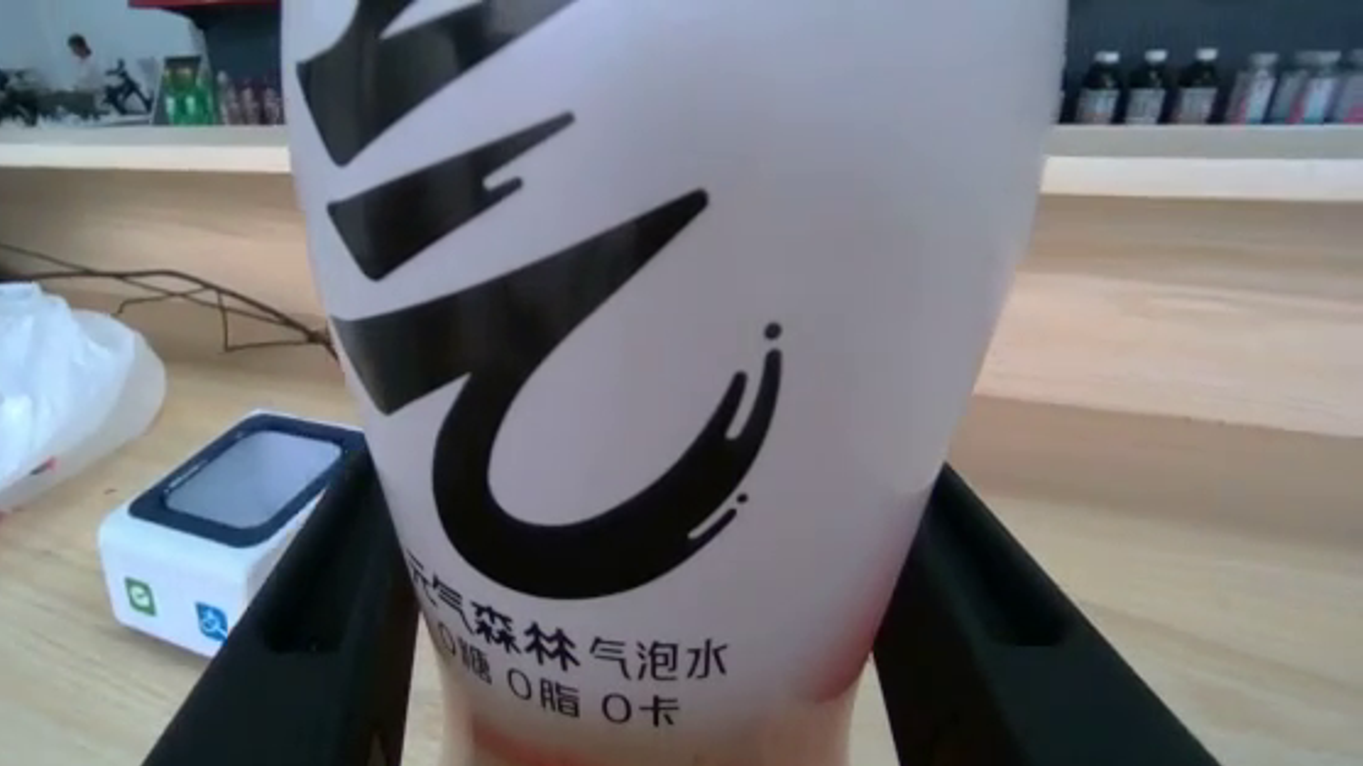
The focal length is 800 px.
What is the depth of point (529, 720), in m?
0.088
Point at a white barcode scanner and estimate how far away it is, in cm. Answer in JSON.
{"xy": [196, 537], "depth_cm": 33.4}
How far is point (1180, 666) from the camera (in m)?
0.313
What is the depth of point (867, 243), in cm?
6.0
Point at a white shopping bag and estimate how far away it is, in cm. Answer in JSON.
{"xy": [11, 383], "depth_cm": 50.6}
